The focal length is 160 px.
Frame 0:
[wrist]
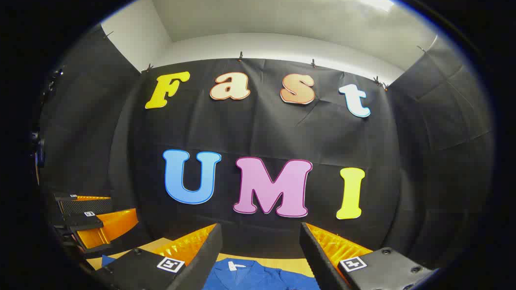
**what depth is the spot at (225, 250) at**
25.6 in

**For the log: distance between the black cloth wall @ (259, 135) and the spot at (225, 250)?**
28.8 in

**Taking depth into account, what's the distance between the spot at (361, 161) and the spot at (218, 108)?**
33.9 in

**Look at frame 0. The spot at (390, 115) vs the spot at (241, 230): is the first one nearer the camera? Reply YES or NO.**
NO

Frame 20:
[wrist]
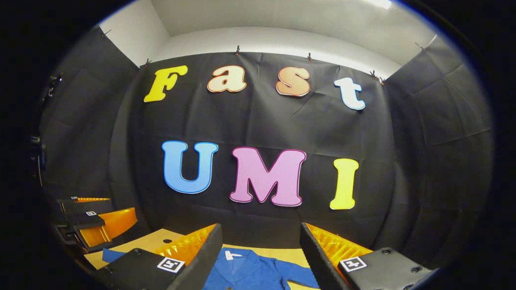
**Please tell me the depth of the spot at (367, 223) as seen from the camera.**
26.4 in

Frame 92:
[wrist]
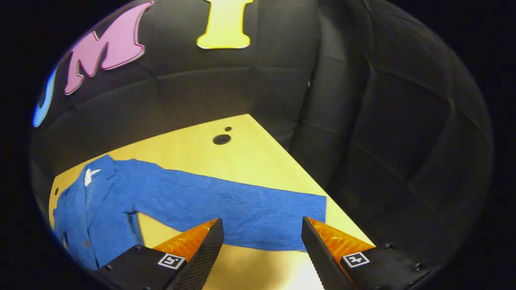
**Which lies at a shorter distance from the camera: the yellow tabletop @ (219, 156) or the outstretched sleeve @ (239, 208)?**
the outstretched sleeve

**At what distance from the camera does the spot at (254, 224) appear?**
9.0 in

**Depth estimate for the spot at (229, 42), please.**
15.6 in

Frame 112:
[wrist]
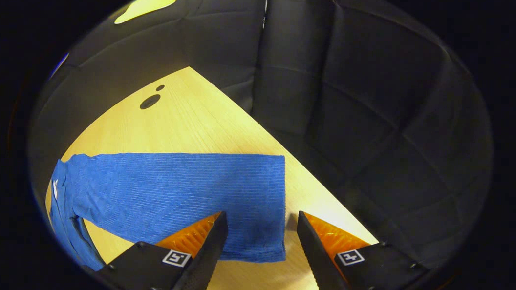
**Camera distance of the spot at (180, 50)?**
14.0 in

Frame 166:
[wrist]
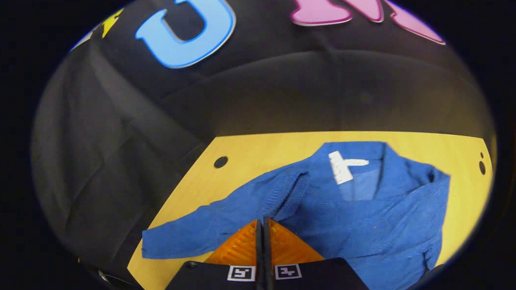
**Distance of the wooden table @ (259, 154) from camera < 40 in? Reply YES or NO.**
YES

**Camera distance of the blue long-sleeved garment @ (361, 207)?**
7.9 in

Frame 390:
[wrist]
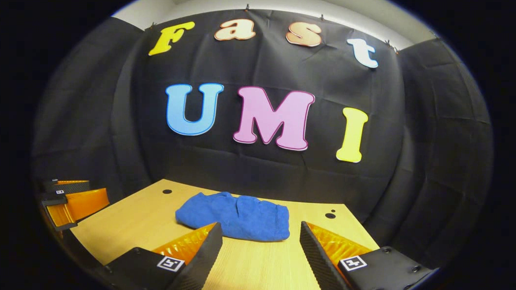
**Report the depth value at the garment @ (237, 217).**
21.8 in

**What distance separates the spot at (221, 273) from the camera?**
10.2 in

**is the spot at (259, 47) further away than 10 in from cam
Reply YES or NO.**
YES

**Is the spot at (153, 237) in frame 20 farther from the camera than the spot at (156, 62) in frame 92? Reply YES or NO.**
YES

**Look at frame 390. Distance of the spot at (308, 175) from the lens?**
29.9 in

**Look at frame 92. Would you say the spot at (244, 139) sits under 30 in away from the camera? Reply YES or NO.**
YES

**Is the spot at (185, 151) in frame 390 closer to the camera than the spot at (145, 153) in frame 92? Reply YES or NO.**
NO

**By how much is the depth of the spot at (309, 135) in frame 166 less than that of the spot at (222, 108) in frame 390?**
12.0 in

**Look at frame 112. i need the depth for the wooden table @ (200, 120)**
9.2 in

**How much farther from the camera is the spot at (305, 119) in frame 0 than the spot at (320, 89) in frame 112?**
11.4 in

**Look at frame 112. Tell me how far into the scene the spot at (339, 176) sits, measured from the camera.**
25.2 in

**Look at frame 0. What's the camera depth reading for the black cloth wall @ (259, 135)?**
30.6 in

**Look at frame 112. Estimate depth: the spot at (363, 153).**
19.2 in

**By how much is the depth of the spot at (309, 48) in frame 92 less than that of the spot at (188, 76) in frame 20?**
13.2 in

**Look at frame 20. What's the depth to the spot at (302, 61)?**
36.8 in

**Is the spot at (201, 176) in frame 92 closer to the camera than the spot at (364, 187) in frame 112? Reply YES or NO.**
YES

